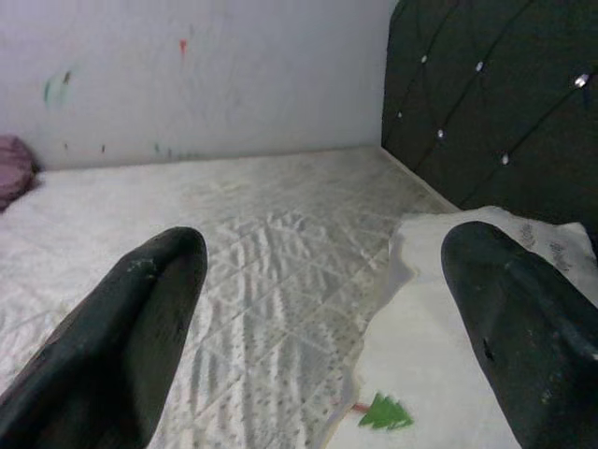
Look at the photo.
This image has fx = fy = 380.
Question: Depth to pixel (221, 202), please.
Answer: Approximately 107.3 cm.

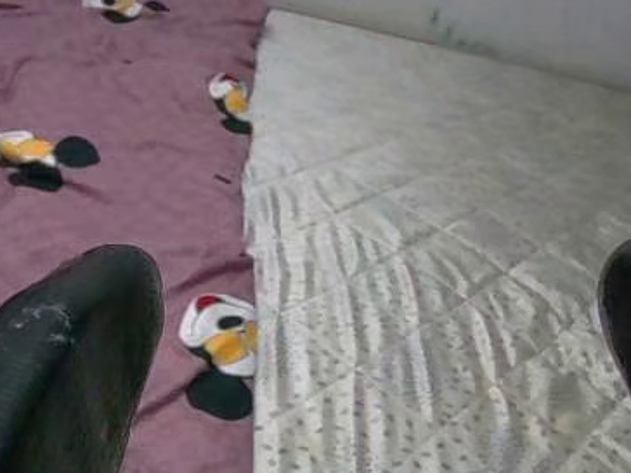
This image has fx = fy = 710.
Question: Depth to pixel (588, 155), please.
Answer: Approximately 119.1 cm.

